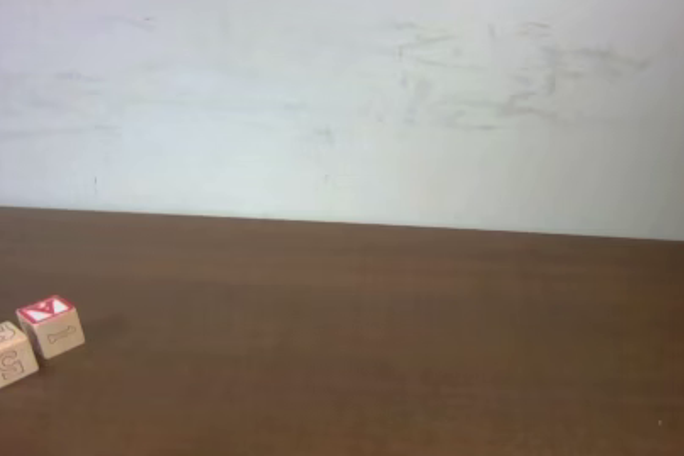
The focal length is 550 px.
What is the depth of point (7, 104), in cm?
58.3
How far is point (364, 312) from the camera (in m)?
0.469
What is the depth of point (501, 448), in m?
0.338
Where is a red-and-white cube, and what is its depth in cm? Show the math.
Position in the image: (48, 317)
Edge pixels: (41, 300), (60, 351)
Size in the image = sqrt((60 - 41)**2 + (351 - 300)**2) = 54 px
Actual size ~ 4.0 cm
Distance from the camera = focal length * actual size / size in the image = 550 * 4.0 / 54 = 40.7 cm
